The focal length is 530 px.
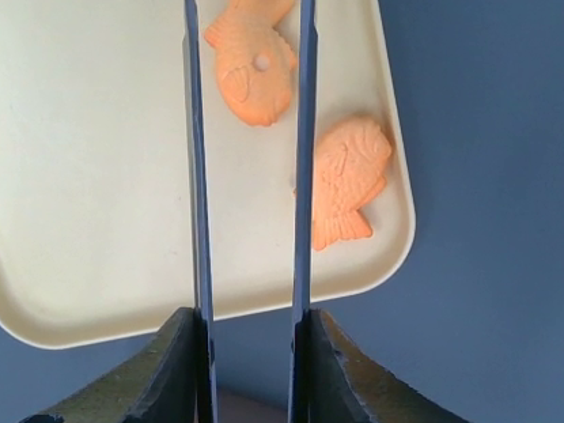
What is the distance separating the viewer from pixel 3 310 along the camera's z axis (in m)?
0.272

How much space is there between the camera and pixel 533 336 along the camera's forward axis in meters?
0.267

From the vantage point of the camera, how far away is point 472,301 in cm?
26.5

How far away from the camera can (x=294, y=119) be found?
0.247m

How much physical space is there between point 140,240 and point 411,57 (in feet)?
0.505

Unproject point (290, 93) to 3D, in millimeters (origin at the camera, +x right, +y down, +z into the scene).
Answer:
(3, -51, 234)

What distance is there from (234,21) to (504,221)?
15.3 cm

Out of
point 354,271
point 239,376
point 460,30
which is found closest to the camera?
point 460,30

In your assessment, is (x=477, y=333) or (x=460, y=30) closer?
(x=460, y=30)

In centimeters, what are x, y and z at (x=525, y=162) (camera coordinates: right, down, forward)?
(11.1, -2.2, 24.7)

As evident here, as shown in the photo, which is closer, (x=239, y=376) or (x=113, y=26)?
(x=113, y=26)

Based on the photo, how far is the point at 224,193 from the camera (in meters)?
0.257

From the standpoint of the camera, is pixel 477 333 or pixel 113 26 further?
pixel 477 333

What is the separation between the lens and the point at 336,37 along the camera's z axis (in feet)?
0.779

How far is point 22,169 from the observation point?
0.857ft

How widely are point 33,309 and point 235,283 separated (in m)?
0.112

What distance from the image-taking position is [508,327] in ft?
0.876

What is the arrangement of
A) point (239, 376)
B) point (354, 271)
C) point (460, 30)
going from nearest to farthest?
point (460, 30) < point (354, 271) < point (239, 376)

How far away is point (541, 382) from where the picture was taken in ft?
0.897

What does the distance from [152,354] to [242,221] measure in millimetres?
159

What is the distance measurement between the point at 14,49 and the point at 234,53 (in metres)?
0.107

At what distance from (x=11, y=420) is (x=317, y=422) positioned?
26.6cm

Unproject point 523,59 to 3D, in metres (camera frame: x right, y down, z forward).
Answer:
(0.105, -0.066, 0.236)
